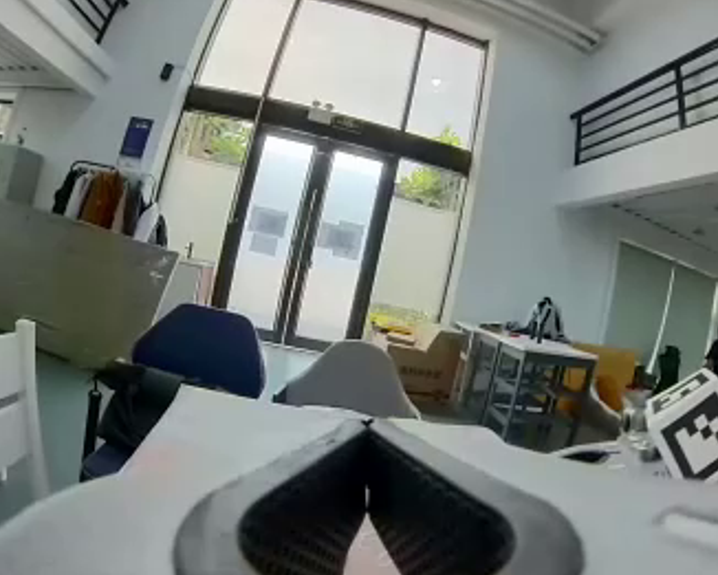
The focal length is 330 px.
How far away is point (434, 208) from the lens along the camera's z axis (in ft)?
12.750

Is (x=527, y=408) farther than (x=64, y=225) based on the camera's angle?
Yes

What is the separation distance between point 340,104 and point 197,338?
11.462 feet

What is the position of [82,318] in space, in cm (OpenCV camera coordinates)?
(-212.2, 27.0, 215.7)

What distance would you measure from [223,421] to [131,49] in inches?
176.39

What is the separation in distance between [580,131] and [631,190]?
4.658ft

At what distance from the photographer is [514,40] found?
11.534ft

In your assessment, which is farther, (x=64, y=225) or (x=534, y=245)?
(x=534, y=245)

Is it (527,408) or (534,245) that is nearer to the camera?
(527,408)

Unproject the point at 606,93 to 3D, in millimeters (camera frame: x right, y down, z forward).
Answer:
(3143, -2416, 3191)

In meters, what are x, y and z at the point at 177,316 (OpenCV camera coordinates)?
(-0.618, 0.104, 1.060)

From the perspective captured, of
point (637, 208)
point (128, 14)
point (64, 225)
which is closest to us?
point (64, 225)

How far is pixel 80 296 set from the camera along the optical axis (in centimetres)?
216.3

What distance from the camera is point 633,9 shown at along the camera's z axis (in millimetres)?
2593

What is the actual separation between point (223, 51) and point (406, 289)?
371.9 centimetres

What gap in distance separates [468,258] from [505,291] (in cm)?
64.6

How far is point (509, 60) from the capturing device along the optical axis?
3.531 m

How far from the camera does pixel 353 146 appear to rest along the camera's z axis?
364.2 cm

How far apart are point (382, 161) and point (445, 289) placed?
1716 mm

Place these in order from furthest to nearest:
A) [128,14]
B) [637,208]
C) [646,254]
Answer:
[646,254]
[637,208]
[128,14]

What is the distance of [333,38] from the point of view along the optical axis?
353.5 centimetres

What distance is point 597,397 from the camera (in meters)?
3.693

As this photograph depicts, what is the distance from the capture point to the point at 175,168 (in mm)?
3416
